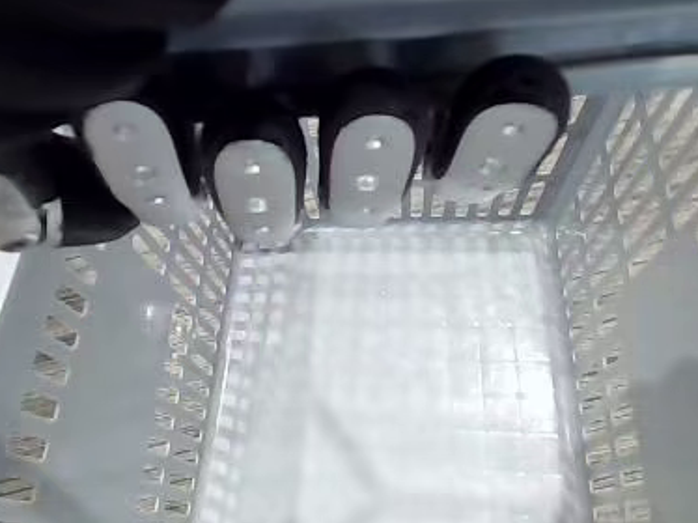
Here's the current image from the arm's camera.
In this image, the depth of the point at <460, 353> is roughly 34.8 cm.
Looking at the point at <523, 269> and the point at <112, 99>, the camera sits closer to the point at <112, 99>.
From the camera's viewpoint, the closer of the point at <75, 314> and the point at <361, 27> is the point at <361, 27>.
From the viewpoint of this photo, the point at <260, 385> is 34.4 cm away.
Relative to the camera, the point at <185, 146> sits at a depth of 7.9 cm.
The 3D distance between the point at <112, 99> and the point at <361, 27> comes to 3.2 cm.
